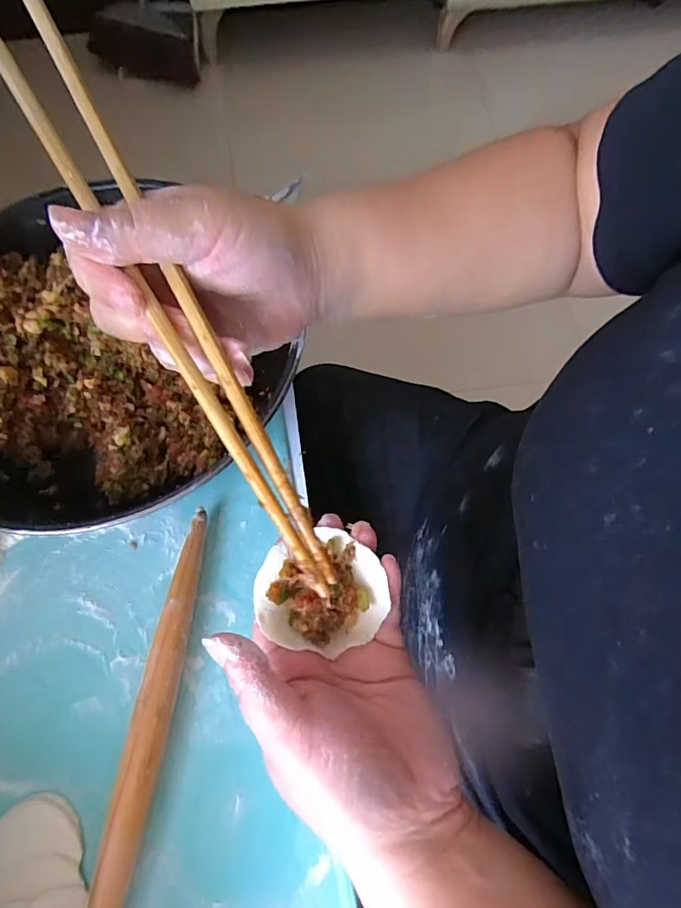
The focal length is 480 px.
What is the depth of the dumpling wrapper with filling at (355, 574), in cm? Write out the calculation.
Edge pixels: (252, 593), (390, 593)
Actual size ~ 6.4 cm
Size in pixels = 390 - 252 = 138 px
Distance = focal length * actual size / size in pixels = 480 * 6.4 / 138 = 22.3 cm
